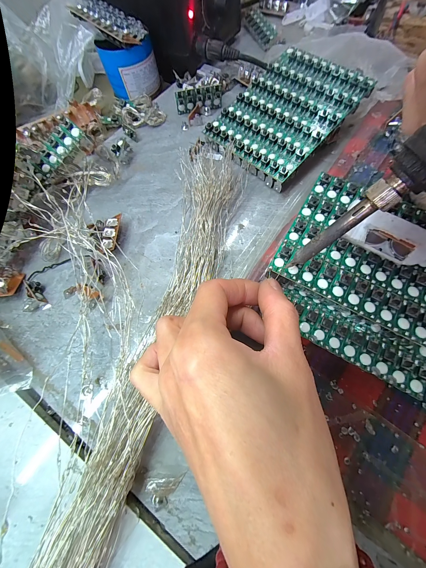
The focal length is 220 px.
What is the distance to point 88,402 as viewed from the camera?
14.5 cm

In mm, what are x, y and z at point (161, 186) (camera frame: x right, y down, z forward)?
(-47, -90, 207)

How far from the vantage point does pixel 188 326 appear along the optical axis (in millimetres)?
92

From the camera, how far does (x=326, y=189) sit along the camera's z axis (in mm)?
158

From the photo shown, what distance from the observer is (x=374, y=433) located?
0.434 feet

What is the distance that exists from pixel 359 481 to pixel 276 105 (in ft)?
0.94

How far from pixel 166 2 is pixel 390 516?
0.42 m

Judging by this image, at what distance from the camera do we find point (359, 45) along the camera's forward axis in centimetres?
20.0

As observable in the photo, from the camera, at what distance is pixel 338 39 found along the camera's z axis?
8.28 inches

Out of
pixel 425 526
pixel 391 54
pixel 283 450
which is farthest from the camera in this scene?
pixel 391 54

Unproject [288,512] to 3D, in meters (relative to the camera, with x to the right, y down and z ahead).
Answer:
(0.021, 0.065, 0.064)

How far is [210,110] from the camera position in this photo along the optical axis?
0.23 meters

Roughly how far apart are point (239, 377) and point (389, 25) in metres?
0.37

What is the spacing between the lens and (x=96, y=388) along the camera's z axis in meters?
0.15

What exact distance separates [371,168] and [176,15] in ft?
0.76

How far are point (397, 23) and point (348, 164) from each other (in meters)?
0.17

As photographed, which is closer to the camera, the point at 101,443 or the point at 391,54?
the point at 101,443

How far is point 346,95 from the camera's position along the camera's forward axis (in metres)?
0.20

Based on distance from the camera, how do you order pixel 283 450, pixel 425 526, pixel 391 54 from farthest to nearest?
pixel 391 54 > pixel 425 526 > pixel 283 450

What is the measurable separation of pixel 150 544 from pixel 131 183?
0.826ft

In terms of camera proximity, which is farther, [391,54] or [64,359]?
[391,54]

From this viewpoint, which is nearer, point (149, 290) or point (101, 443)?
point (101, 443)

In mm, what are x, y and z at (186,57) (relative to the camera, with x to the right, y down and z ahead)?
(-28, -239, 236)
